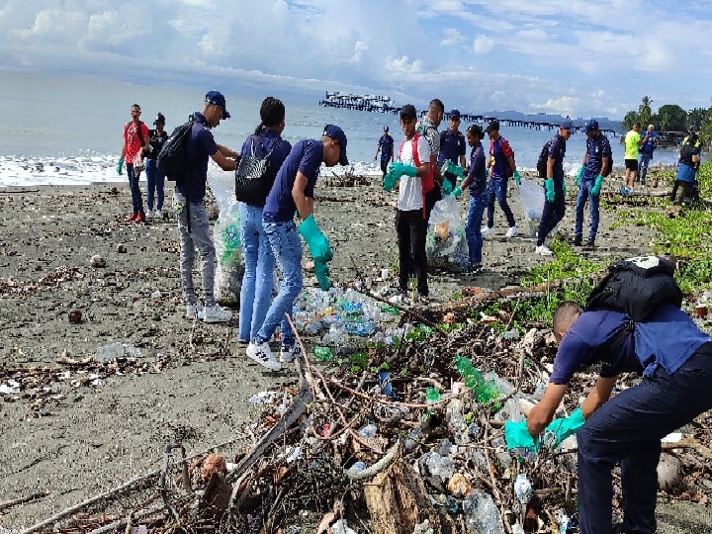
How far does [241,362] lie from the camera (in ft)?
15.4

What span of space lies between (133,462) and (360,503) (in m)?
1.34

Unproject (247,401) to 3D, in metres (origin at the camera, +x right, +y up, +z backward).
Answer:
(-0.71, -0.89, -4.06)

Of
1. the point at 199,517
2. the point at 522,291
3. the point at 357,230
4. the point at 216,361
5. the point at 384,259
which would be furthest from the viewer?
the point at 357,230

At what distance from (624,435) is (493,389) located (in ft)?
4.13

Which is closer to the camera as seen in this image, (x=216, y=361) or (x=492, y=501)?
(x=492, y=501)

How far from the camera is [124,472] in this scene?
10.7 feet

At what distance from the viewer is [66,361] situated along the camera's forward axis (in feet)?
15.0

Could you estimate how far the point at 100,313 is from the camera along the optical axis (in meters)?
5.68

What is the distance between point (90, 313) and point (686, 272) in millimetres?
6048

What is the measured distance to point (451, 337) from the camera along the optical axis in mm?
4344

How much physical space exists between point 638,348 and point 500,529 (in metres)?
1.01

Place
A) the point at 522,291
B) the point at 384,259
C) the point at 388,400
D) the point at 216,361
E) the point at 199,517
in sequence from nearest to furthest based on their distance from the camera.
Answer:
the point at 199,517, the point at 388,400, the point at 216,361, the point at 522,291, the point at 384,259

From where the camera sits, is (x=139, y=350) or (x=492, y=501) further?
(x=139, y=350)

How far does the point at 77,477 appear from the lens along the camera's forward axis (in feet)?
10.6

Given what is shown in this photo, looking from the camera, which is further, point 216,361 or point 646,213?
point 646,213

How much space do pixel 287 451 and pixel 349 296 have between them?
2711mm

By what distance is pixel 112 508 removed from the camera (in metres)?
2.89

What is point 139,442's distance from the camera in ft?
11.6

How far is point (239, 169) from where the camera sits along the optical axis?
14.9 feet

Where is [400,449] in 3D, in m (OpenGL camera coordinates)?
(0.20, -0.82, -2.75)

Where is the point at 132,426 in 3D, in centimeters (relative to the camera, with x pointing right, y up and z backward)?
(-135, -96, -372)

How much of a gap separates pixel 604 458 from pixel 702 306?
363 centimetres
